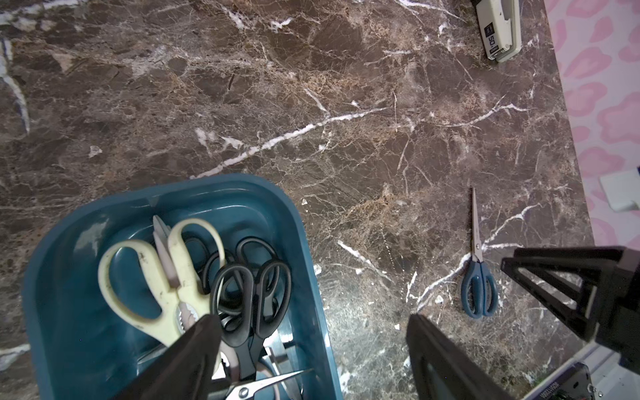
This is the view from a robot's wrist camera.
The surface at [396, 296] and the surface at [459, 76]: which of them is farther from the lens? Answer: the surface at [459, 76]
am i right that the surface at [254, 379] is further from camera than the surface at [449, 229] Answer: nope
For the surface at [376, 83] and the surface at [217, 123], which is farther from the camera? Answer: the surface at [376, 83]
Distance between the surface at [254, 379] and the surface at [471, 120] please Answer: 42.1 centimeters
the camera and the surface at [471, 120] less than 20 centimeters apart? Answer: nope
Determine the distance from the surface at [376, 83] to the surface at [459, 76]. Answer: 15.5 centimeters
